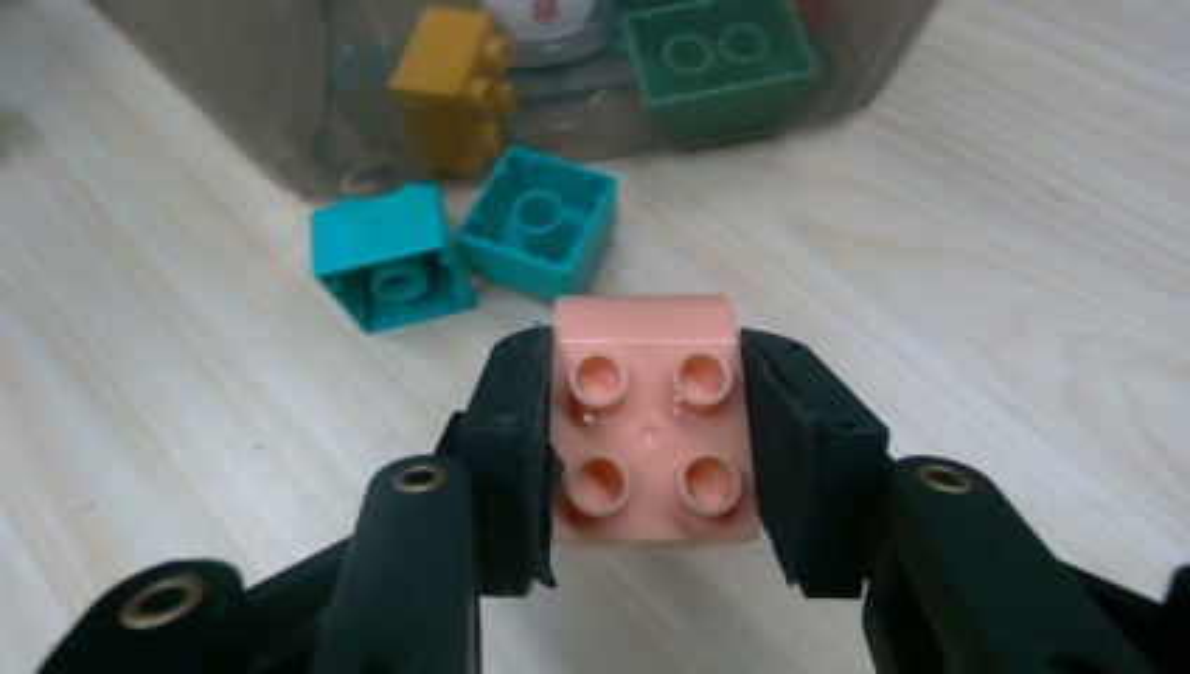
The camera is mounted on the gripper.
Moving from the salmon-pink four-stud brick seen at (x=646, y=386) to the turquoise hollow plastic brick seen at (x=391, y=271), does the horizontal pixel coordinate increase?

No.

Discarding the one that sits lower in the picture, which of the turquoise hollow plastic brick seen at (x=391, y=271) or the salmon-pink four-stud brick seen at (x=646, y=386) is kept?

The turquoise hollow plastic brick.

Does the turquoise hollow plastic brick seen at (x=391, y=271) sit sideways between the salmon-pink four-stud brick seen at (x=646, y=386) and the image's left edge?

Yes.

Measuring distance in pixels from the image's bottom edge, which of the salmon-pink four-stud brick seen at (x=646, y=386) or the turquoise hollow plastic brick seen at (x=391, y=271) is closer?

The salmon-pink four-stud brick.

